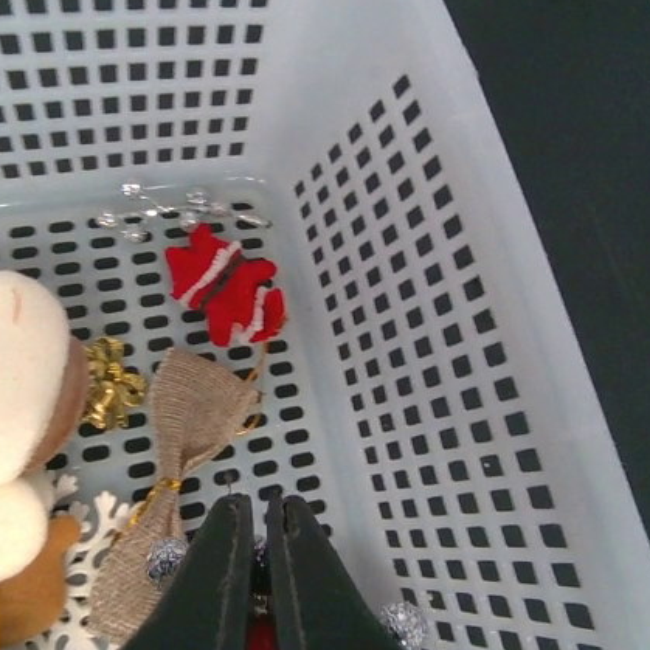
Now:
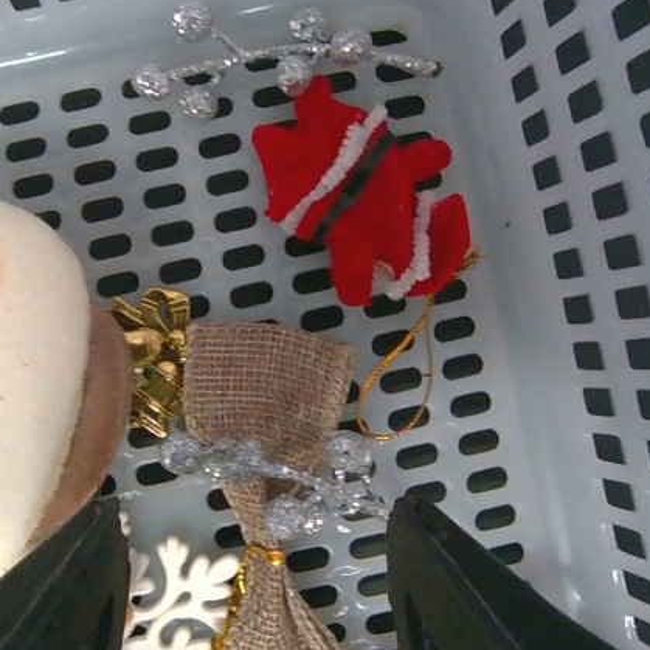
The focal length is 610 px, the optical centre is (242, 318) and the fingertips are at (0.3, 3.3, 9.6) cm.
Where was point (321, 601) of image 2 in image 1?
[191, 514]
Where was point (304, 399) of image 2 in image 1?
[211, 396]
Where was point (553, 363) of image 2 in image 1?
[335, 385]
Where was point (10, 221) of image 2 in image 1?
[25, 282]
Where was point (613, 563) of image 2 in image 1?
[374, 501]
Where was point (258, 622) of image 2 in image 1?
[150, 523]
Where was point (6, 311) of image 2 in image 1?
[22, 330]
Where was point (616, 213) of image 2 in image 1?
[354, 295]
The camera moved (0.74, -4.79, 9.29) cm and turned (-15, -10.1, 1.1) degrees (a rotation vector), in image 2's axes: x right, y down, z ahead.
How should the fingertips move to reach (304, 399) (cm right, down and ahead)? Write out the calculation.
Match in image 1: (211, 396)
Lens distortion: small
With the camera's turn undone = (211, 396) rotated by (15, 10.1, -1.1) degrees = (320, 234)
Shift in y = 234 - 399 = -165 px
Pixels from centre = 234 - 318 = -84 px
Depth = (focal length · move down - pixels from centre · move ahead) / shift = (610 · (-4.79) - (-84) · 9.29) / (-165) = (-2921.9 - (-780.36)) / (-165) = -2141.54 / (-165) = 13.0 cm
Right of the camera = (x - centre x) · depth / focal length = (304 - 242) · 13.0 / 610 = 1.3 cm
Down from the camera = (y - centre y) · depth / focal length = (399 - 318) · 13.0 / 610 = 1.7 cm
From the fingertips = (right, down, depth) - fingertips = (1.3, 1.7, 13.0) - (0.3, 3.3, 9.6) = (1.0, -1.6, 3.4) cm
Between the fingers? no
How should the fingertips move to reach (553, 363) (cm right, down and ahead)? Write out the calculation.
Match in image 1: (335, 385)
Lens distortion: small
With the camera's turn undone = (335, 385) rotated by (15, 10.1, -1.1) degrees = (451, 220)
Shift in y = 220 - 363 = -143 px
Pixels from centre = 220 - 318 = -98 px
Depth = (focal length · move down - pixels from centre · move ahead) / shift = (610 · (-4.79) - (-98) · 9.29) / (-143) = (-2921.9 - (-910.42)) / (-143) = -2011.48 / (-143) = 14.1 cm
Right of the camera = (x - centre x) · depth / focal length = (553 - 242) · 14.1 / 610 = 7.2 cm
Down from the camera = (y - centre y) · depth / focal length = (363 - 318) · 14.1 / 610 = 1.0 cm
From the fingertips = (right, down, depth) - fingertips = (7.2, 1.0, 14.1) - (0.3, 3.3, 9.6) = (6.9, -2.3, 4.5) cm
Between the fingers? no
